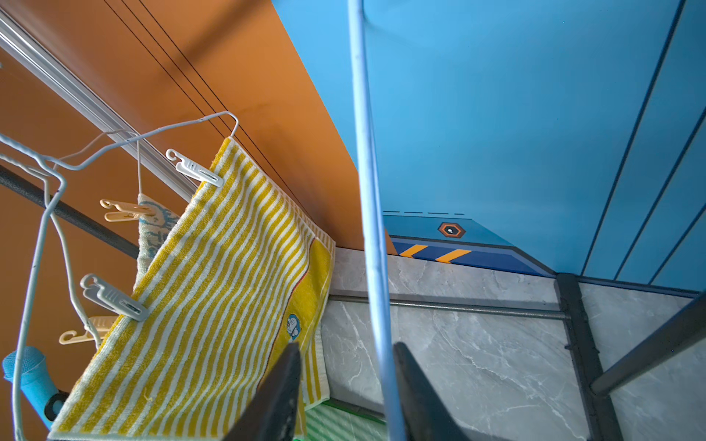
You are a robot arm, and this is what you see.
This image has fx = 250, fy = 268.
Figure out whether the point at [348, 286] or the point at [566, 73] is nearer the camera. Reply in plain English.
Answer:
That would be the point at [566, 73].
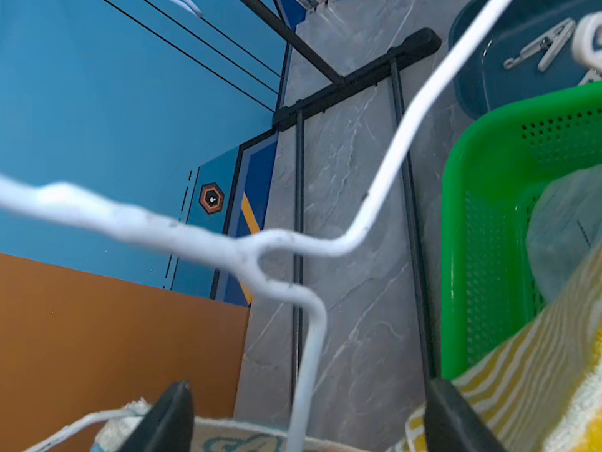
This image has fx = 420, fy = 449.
Figure out whether the point at [219, 231] or the point at [599, 147] is nearer the camera. Reply in plain English.
Answer:
That would be the point at [599, 147].
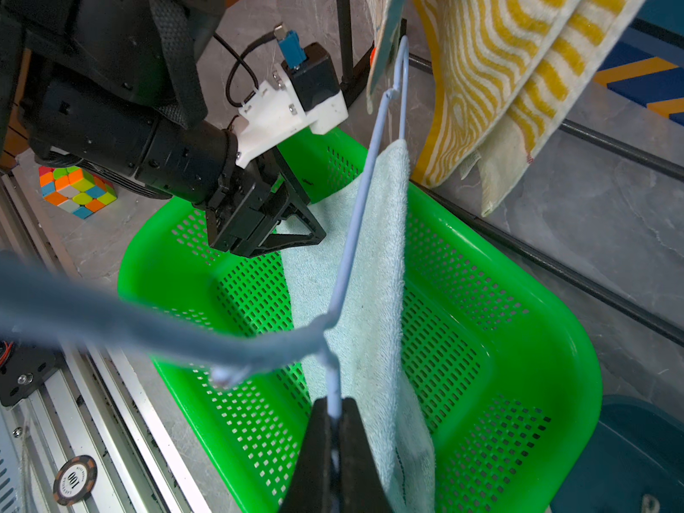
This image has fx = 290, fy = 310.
Figure out whether the point at [235, 213] or the point at [179, 61] is nearer the camera. Reply in plain English.
Answer:
That would be the point at [179, 61].
